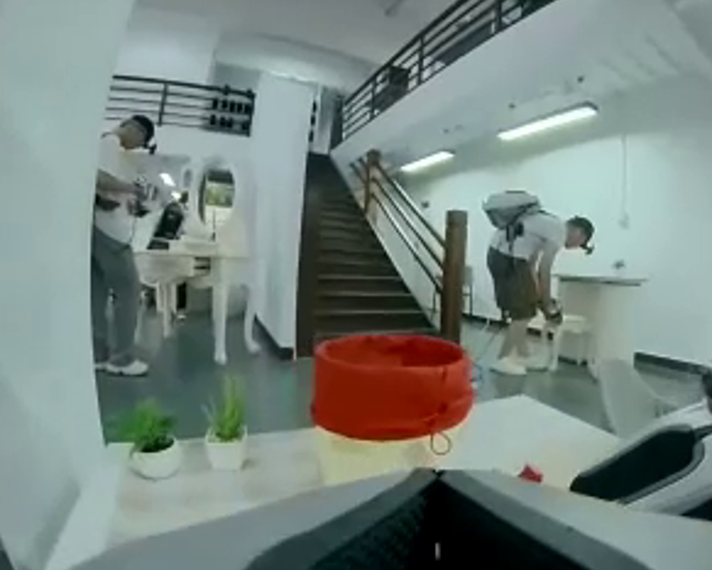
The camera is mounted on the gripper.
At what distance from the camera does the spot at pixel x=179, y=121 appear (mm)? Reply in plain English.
The distance from the camera to the spot at pixel x=179, y=121 is 5523 mm.
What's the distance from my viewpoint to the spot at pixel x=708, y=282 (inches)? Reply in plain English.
In this image, the depth of the spot at pixel x=708, y=282 is roughly 82.7 in.
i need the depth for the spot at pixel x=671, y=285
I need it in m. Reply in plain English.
The spot at pixel x=671, y=285 is at a depth of 2.387 m.
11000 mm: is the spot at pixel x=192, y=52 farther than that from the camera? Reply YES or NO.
NO.
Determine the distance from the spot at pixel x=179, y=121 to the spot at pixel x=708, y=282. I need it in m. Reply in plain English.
Measured point to point, the spot at pixel x=179, y=121 and the spot at pixel x=708, y=282 are 7.021 m apart.
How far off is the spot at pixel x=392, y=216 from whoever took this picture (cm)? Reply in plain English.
The range from the camera to the spot at pixel x=392, y=216 is 442.1 cm.
